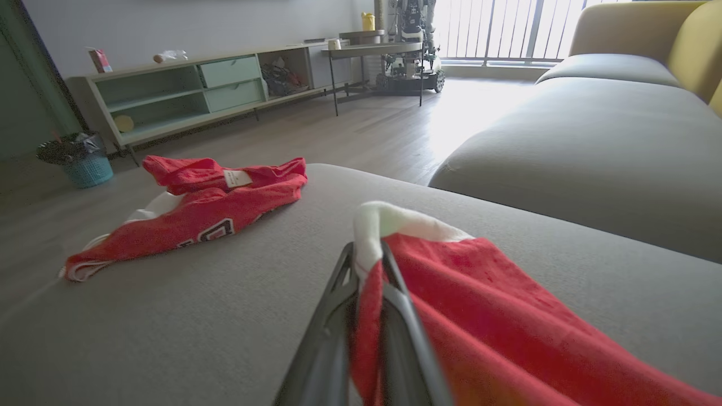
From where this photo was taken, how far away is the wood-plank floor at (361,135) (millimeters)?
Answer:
1717 mm
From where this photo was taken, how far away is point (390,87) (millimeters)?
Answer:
2628 mm
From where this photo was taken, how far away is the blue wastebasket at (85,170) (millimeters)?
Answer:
1378 mm
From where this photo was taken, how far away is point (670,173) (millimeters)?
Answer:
401 mm
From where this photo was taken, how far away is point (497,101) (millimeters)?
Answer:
2117 mm
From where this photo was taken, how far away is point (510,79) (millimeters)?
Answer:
2740 mm
